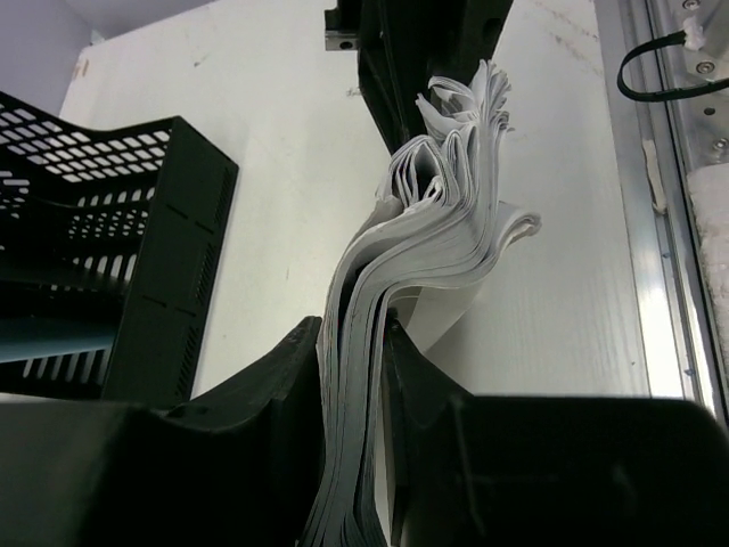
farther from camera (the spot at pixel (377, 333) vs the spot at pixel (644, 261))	the spot at pixel (644, 261)
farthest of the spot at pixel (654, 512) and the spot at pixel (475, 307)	the spot at pixel (475, 307)
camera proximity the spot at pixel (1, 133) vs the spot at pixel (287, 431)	the spot at pixel (287, 431)
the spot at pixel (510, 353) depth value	12 inches
